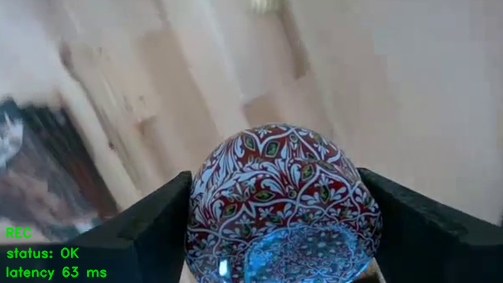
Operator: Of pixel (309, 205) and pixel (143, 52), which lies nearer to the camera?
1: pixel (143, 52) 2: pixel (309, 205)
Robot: 2
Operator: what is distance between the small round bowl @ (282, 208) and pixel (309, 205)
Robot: 0.7 cm
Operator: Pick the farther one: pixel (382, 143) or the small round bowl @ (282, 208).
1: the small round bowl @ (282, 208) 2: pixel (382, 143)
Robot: 2
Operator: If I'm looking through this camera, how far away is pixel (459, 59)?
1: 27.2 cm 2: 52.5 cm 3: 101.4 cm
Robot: 1
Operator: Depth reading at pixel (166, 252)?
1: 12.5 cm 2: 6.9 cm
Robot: 2
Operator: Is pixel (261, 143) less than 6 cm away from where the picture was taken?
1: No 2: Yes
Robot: 1
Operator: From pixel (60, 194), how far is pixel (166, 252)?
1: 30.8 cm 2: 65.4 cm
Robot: 1
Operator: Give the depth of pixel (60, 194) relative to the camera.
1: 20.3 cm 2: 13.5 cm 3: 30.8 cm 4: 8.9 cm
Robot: 3
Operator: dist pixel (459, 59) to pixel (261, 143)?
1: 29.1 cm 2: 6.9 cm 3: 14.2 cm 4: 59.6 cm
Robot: 1
